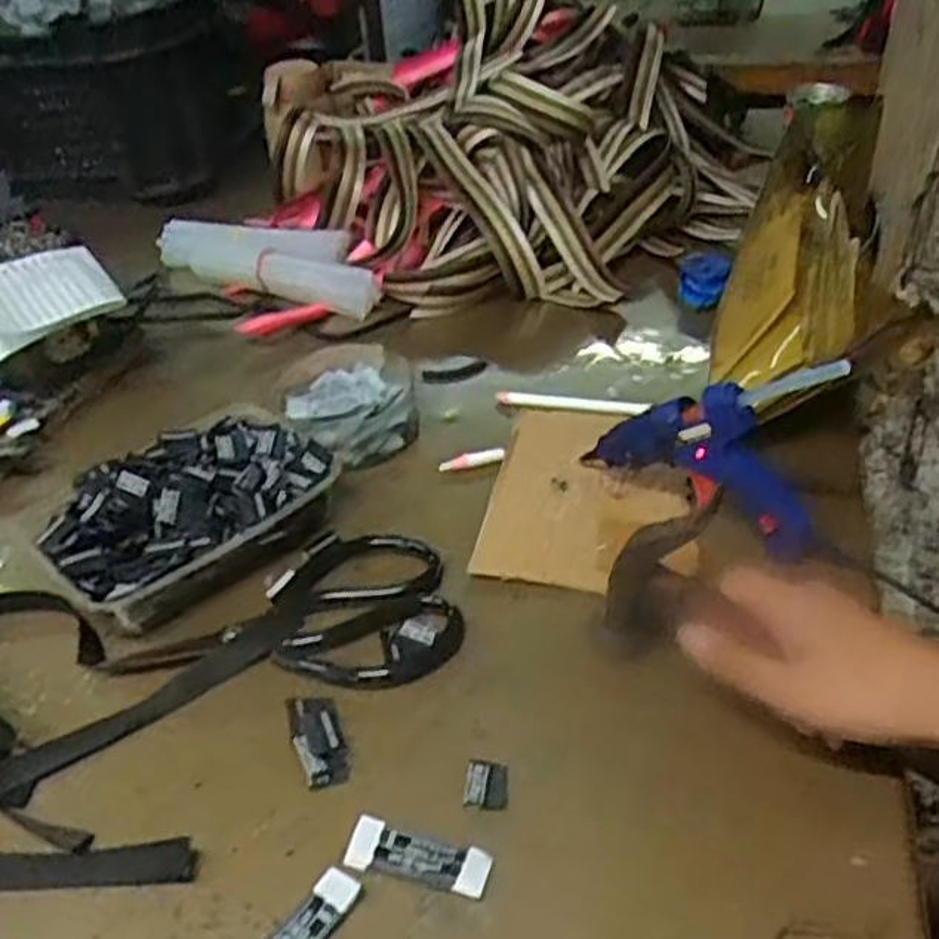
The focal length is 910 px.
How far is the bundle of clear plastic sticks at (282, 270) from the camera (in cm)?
82.0
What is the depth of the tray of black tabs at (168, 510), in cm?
54.7
